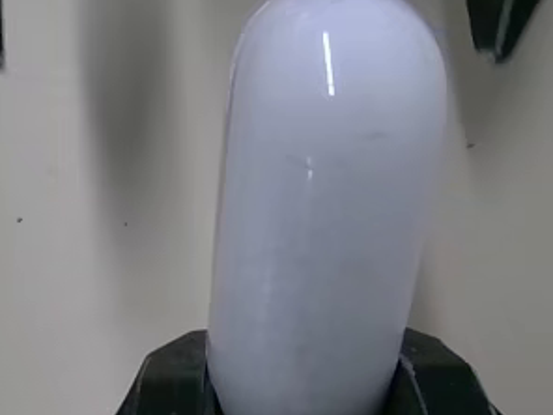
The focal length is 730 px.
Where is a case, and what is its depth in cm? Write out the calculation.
Pixel: (324, 199)
Edge pixels: (216, 208), (423, 230)
Apparent span = sqrt((423 - 216)^2 + (230 - 208)^2) = 208 px
Physical span ≈ 2.1 cm
Distance from the camera = focal length * physical span / apparent span = 730 * 2.1 / 208 = 7.4 cm
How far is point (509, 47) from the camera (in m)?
0.107
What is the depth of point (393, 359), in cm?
7.7
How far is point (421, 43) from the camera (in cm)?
7.0
